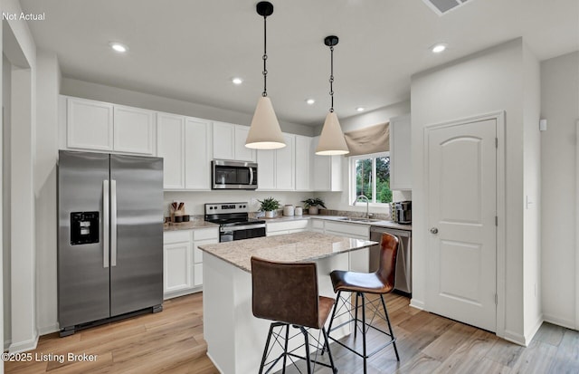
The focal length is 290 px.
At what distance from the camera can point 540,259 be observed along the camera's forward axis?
9.43 feet

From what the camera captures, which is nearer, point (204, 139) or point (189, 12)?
point (189, 12)

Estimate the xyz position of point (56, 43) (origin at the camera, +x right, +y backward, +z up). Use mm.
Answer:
(-2042, -2553, 1253)

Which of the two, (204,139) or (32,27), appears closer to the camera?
(32,27)

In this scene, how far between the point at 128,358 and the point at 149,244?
111 centimetres

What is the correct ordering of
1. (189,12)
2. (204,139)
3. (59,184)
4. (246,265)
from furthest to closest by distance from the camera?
(204,139) → (59,184) → (189,12) → (246,265)

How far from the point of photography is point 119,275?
2939 mm

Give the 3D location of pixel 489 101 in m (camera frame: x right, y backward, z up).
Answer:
(1.83, -2.66, 0.78)

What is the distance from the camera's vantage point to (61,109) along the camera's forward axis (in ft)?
9.81

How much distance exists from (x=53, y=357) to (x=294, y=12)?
3294 millimetres

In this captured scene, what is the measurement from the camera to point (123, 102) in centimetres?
372

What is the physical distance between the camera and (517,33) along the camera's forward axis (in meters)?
2.41

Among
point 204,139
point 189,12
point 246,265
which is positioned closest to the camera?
point 246,265

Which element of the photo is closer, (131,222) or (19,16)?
(19,16)

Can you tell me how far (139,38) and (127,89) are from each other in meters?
1.46

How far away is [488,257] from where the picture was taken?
105 inches

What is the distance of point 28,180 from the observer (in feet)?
8.02

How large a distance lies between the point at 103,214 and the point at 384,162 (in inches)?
152

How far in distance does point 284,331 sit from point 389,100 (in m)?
3.35

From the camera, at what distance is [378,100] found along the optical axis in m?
4.10

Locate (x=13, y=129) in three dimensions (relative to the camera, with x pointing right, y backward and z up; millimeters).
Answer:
(-2282, -2404, 471)

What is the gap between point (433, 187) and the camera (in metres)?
3.04

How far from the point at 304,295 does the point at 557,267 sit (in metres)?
2.79
